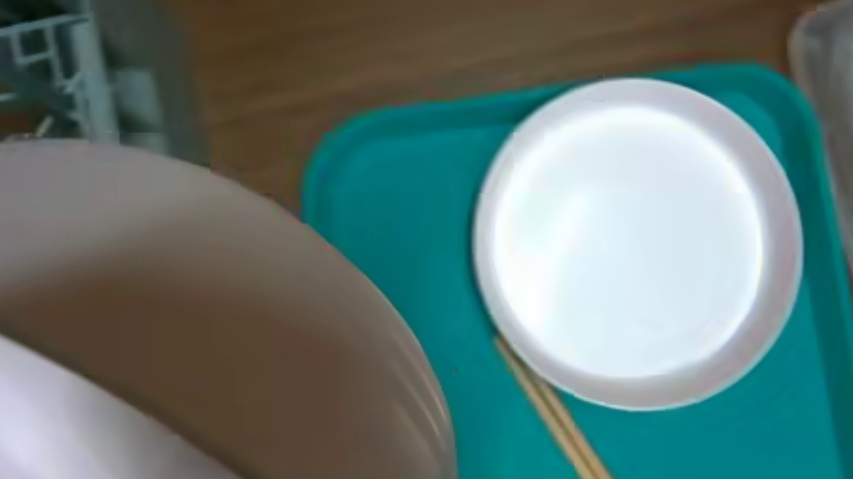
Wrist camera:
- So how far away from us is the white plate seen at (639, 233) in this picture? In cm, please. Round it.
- 36 cm, roughly.
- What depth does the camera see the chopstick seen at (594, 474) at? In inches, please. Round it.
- The depth is 14 in.
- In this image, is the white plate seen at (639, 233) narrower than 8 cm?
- No
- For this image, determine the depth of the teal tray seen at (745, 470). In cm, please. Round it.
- Close to 36 cm.
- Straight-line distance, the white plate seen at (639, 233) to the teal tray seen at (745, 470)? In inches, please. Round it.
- 6 in
